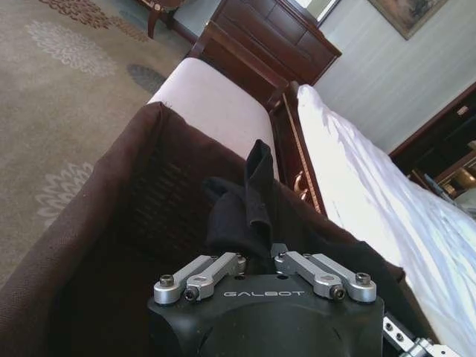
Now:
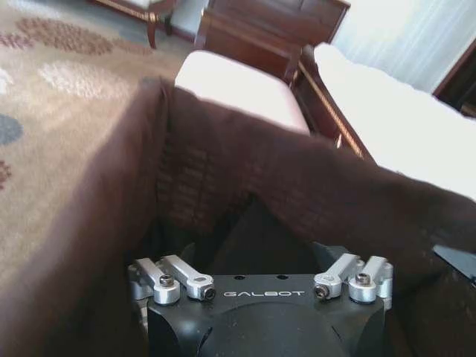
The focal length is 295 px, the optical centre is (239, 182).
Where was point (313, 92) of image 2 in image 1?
[288, 124]
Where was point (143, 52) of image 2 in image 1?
[139, 38]
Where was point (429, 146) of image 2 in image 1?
[367, 202]
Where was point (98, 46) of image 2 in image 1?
[95, 19]
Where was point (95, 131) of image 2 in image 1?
[71, 104]
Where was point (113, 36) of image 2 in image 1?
[113, 13]
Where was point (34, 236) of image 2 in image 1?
out of view
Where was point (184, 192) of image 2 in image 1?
[155, 196]
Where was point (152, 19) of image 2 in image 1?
[157, 9]
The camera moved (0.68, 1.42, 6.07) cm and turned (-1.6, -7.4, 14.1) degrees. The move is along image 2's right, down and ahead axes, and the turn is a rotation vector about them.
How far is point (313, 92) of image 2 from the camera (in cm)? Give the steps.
Same point in image 1: (288, 124)
Lens distortion: small
Without the rotation = (288, 124) rotated by (1.6, 7.4, -14.1) degrees = (311, 98)
Parallax in y = 98 − 92 = 6 px, too small to triangulate
Depth by eye ≈ 122.9 cm
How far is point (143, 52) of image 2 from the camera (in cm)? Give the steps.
Same point in image 1: (139, 38)
Lens distortion: small
Without the rotation = (139, 38) rotated by (1.6, 7.4, -14.1) degrees = (147, 57)
Parallax in y = 57 − 52 = 5 px, too small to triangulate
Depth by eye ≈ 230.0 cm
